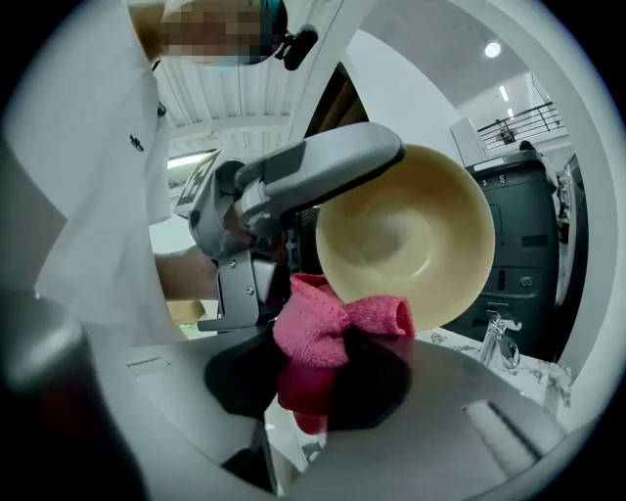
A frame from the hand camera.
how far away is the point at (265, 134) from the camera in this shot
Answer in metres.
Answer: Around 1.837 m.
Which is the far one, the point at (397, 127) or the soft cloth at (319, 329)?
Answer: the point at (397, 127)
Judge whether the point at (219, 230) lies more than 0.19 m away from the camera. Write 1 for yes and 0 for no.
Answer: 0
